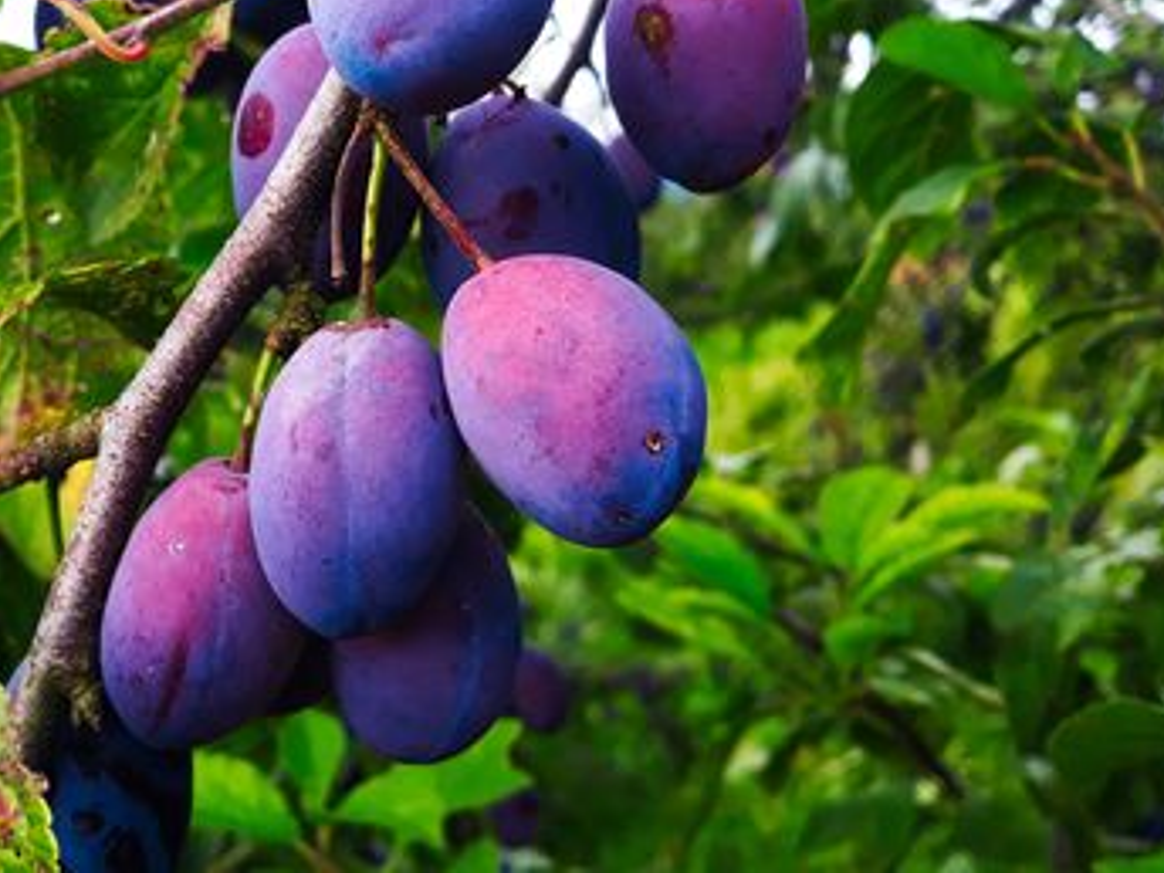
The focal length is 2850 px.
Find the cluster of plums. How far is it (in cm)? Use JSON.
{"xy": [509, 333], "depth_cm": 34.4}
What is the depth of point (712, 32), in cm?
38.0
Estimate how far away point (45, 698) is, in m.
0.370
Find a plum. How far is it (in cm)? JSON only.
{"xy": [356, 478], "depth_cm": 34.7}
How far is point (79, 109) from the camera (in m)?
0.482
